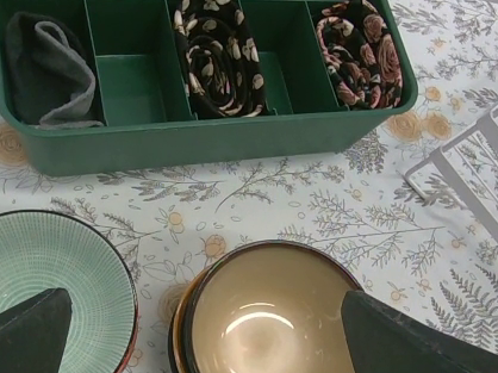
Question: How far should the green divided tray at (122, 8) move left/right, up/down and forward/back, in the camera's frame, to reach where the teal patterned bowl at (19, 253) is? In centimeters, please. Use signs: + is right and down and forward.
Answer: (-4.7, 18.2, -7.2)

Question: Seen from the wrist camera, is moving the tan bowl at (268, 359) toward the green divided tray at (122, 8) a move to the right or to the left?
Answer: left

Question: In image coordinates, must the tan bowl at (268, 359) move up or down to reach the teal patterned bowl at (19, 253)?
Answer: up

